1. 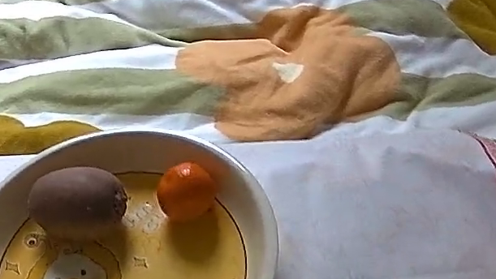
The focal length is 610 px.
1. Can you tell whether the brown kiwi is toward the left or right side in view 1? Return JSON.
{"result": "left"}
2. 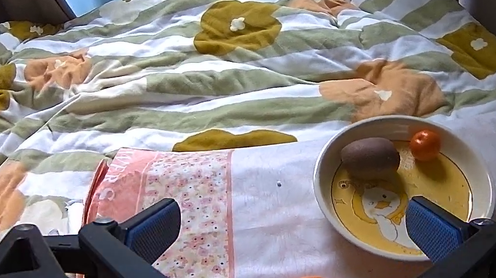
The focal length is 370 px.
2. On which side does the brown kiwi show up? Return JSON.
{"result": "right"}
